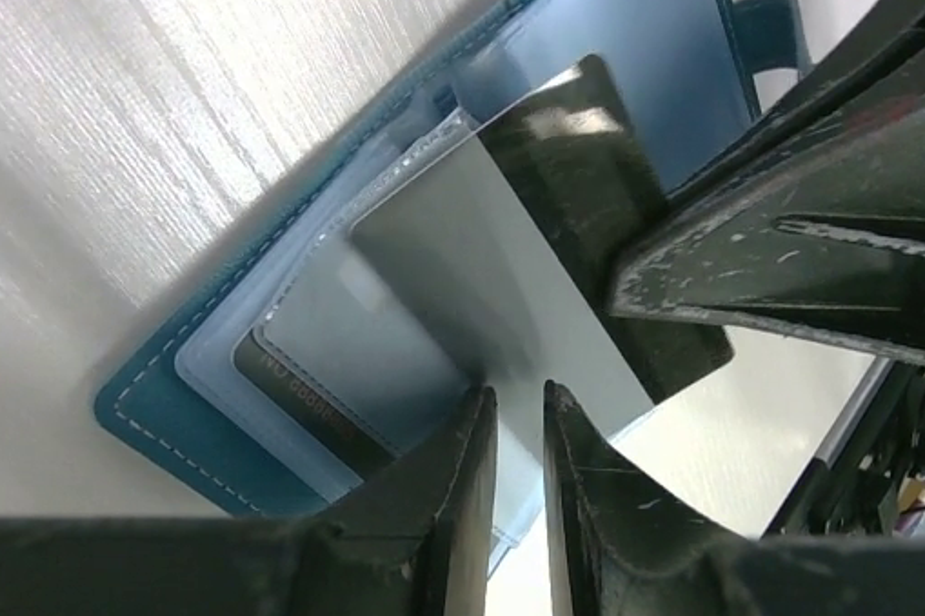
Query: Should a rope on the card holder at [191, 393] be pulled leftwards to centre it in the frame?
Options: yes | no
Result: no
Query: To push the card holder at [191, 393] off the farther of the photo's left and right edges, which side of it do I poke, right or left?
Options: right | left
Result: left
